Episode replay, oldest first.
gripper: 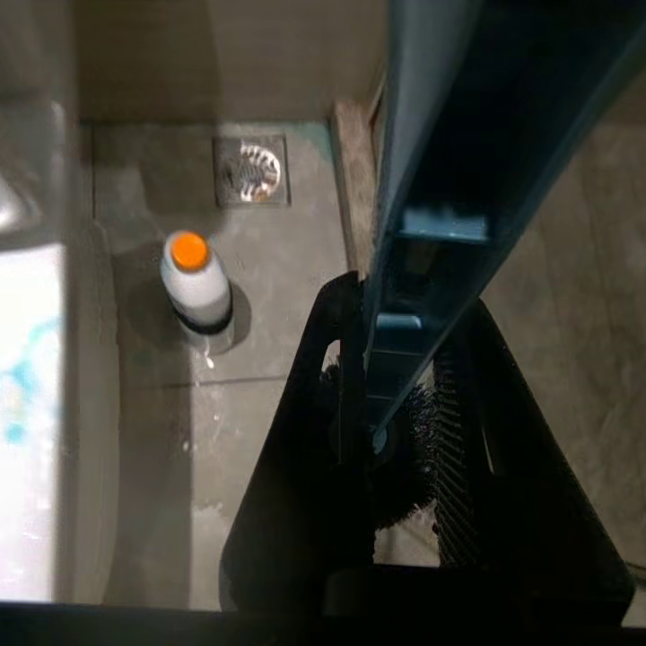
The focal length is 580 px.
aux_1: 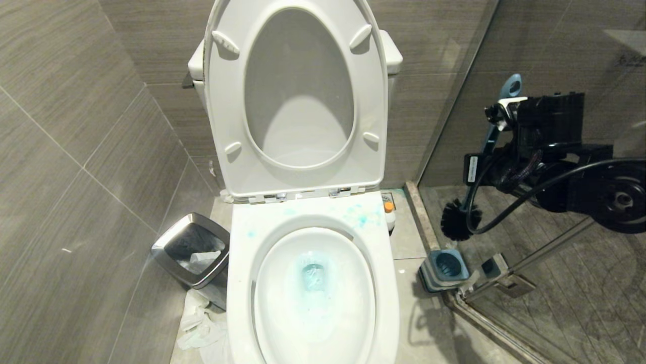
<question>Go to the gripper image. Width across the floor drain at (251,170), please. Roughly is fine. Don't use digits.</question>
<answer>ten centimetres</answer>
